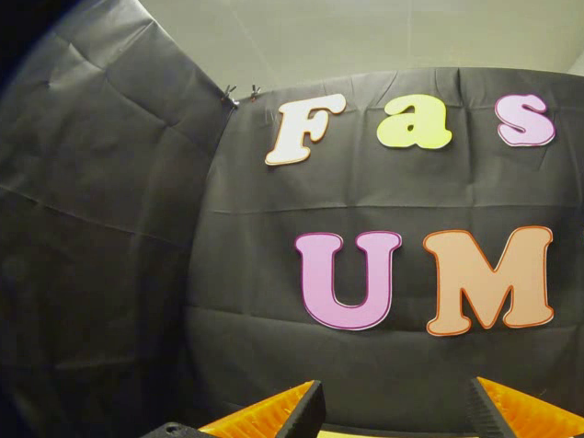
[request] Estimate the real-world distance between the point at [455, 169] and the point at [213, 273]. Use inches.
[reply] About 31.8 inches, straight-line.
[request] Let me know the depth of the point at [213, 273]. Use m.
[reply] It's roughly 0.925 metres from the lens.
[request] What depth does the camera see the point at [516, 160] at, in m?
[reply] Somewhere near 0.576 metres.
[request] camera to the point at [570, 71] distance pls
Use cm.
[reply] Its depth is about 111.6 centimetres.
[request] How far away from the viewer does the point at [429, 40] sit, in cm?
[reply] Estimated at 153.5 centimetres.
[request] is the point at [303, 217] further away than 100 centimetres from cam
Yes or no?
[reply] No.
